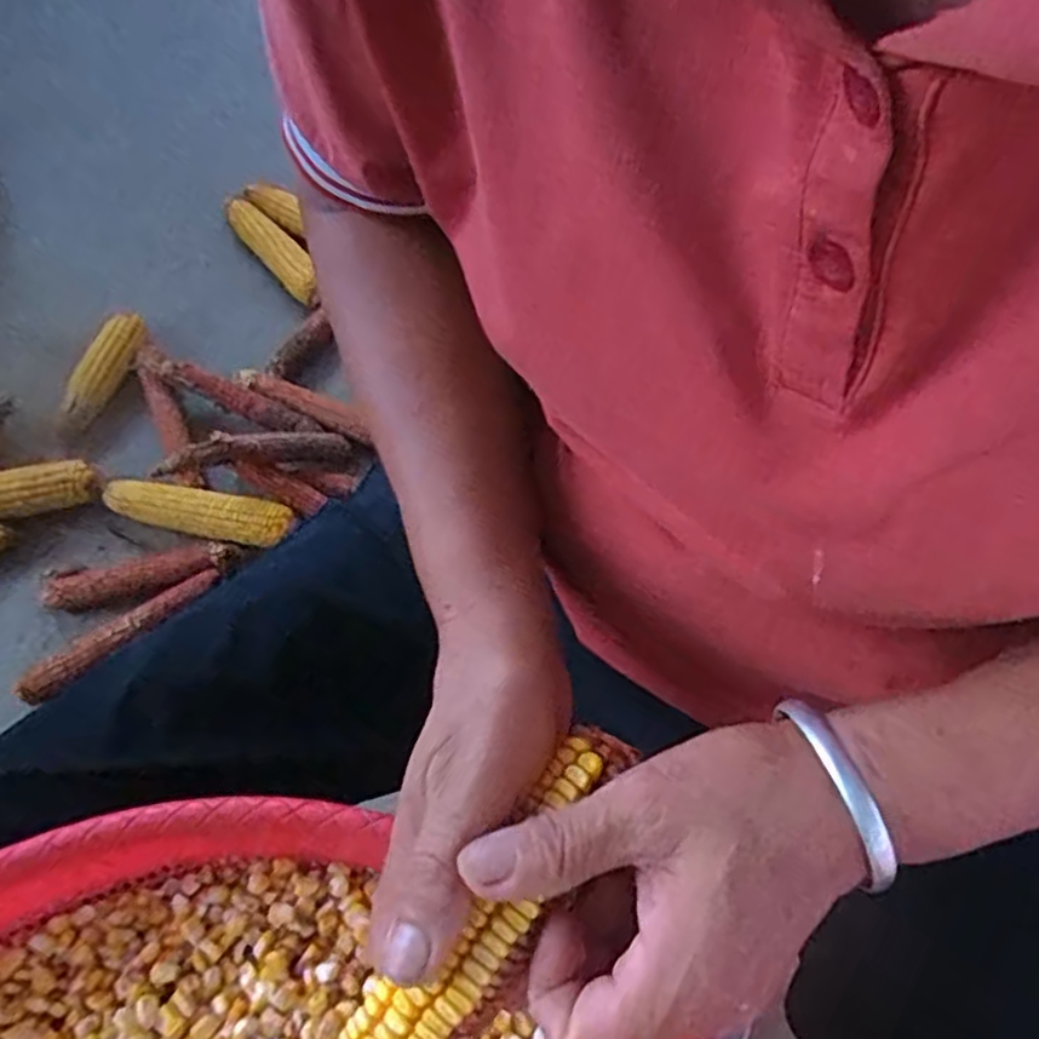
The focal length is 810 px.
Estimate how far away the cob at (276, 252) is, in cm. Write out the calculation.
Opposite edges: (229, 199), (315, 294)
Real size ≈ 17.0 cm
Size in pixels = √((315 - 229)² + (294 - 199)²) = 128 px
Depth = focal length · real size / size in pixels = 810 · 17.0 / 128 = 107.6 cm
